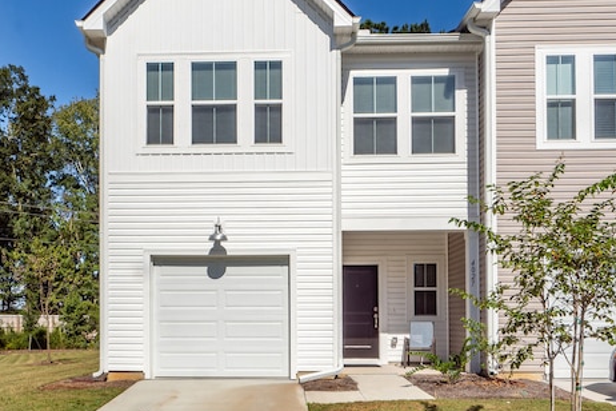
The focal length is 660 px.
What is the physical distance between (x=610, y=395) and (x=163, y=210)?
7628 mm

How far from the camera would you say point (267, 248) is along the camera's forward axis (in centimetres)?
1135

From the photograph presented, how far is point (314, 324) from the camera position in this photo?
1133 centimetres

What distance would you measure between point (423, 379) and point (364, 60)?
5773 millimetres

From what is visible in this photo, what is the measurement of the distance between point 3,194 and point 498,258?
30806 millimetres

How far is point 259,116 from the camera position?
11477 millimetres

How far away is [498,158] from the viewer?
462 inches

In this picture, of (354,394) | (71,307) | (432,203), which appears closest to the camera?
(354,394)

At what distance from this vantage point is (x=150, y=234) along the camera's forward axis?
1136 centimetres

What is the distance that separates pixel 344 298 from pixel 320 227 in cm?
329

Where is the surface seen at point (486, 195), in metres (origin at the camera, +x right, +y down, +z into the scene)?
(3.07, -0.18, 11.63)

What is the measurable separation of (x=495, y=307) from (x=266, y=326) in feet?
20.6

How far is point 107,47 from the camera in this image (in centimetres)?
1143

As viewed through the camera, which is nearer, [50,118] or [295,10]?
[295,10]

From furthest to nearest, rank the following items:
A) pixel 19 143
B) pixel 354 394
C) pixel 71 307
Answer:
pixel 19 143, pixel 71 307, pixel 354 394

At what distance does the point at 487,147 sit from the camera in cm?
1173

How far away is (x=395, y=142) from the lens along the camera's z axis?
12291 millimetres

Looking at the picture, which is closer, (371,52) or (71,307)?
(371,52)

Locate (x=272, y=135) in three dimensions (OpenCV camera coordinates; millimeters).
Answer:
(-621, -1226, 11482)

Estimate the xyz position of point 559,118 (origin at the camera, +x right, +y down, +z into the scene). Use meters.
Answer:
(4.40, -1.54, 11.81)

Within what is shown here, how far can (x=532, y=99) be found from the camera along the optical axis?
11.8 metres

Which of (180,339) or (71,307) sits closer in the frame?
(180,339)

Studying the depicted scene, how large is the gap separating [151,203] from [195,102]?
6.35 ft
